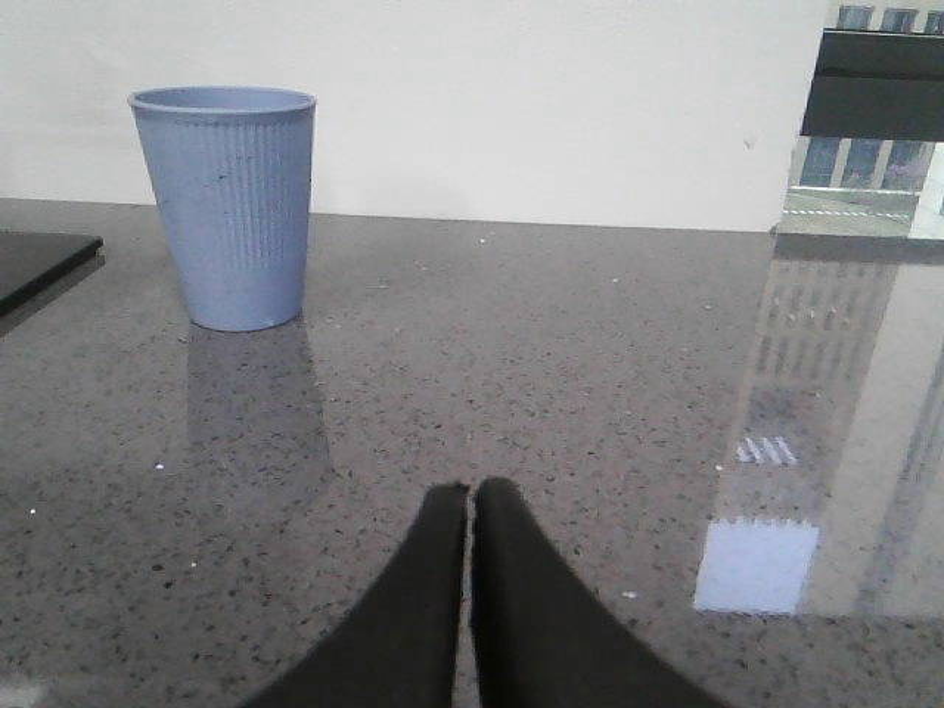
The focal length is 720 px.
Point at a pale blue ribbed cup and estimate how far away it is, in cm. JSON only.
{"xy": [227, 148], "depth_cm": 31.0}
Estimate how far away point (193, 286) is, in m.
0.35
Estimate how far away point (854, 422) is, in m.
0.31
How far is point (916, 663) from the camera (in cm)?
19.6
